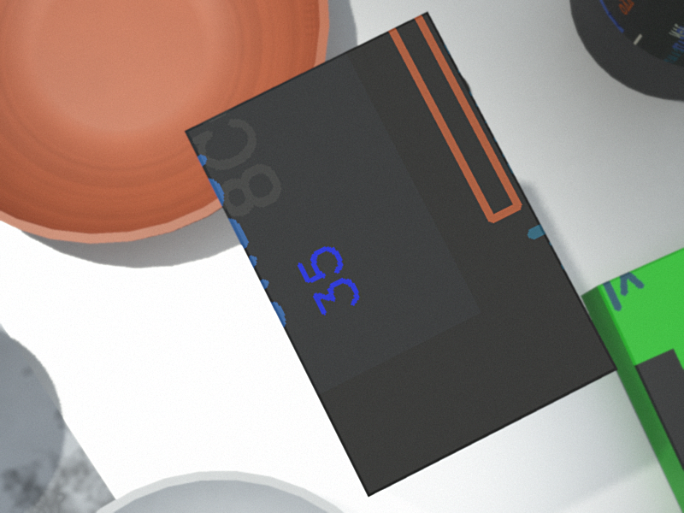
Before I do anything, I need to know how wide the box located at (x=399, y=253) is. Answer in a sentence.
Edge to edge, the box located at (x=399, y=253) spans 2.4 in.
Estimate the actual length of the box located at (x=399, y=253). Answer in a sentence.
Measured along its longest side, the box located at (x=399, y=253) is about 3.6 in.
